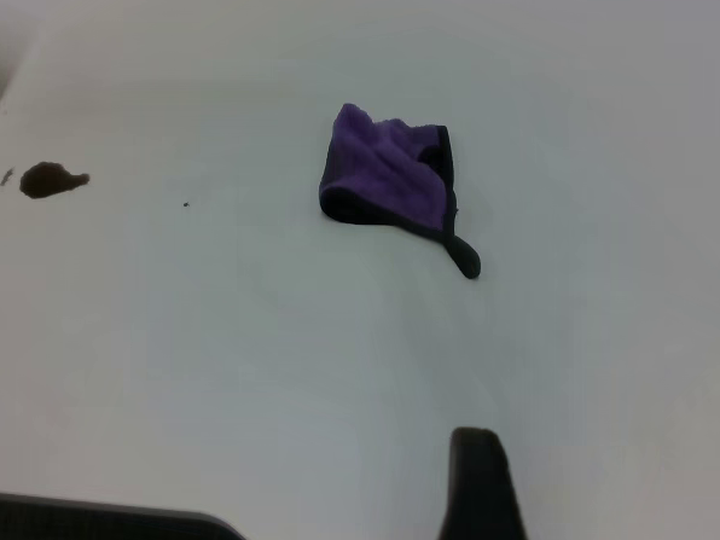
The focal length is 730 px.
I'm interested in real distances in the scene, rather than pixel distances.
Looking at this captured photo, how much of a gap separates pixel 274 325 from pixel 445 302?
0.430ft

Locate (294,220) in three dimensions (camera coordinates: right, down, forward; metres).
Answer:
(-0.055, -0.041, 0.610)

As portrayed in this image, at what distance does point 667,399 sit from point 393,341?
0.637 feet

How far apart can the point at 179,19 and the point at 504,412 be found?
52.4cm

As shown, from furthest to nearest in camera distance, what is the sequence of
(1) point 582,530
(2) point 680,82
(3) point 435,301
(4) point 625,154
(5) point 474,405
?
(2) point 680,82 → (4) point 625,154 → (3) point 435,301 → (5) point 474,405 → (1) point 582,530

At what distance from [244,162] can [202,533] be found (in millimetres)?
322

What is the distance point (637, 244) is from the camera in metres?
0.598

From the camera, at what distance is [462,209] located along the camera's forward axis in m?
0.619

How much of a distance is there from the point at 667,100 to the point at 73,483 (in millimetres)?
601

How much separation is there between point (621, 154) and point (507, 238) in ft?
0.478

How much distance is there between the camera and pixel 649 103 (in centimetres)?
69.7

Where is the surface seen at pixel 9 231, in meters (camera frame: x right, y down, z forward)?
(-0.286, -0.031, 0.600)

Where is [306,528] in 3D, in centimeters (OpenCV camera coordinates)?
(-3.4, 16.2, 46.1)

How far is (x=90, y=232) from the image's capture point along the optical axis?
0.599m

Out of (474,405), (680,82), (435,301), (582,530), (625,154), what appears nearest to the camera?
(582,530)

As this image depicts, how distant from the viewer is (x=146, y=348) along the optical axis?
53.6 cm

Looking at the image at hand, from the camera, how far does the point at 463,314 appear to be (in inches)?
21.91

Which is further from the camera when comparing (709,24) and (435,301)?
(709,24)

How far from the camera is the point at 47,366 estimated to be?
52.7 centimetres

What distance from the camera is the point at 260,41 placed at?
74.6cm

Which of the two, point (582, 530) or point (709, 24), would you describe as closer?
point (582, 530)

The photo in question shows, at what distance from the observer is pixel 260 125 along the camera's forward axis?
2.218 ft
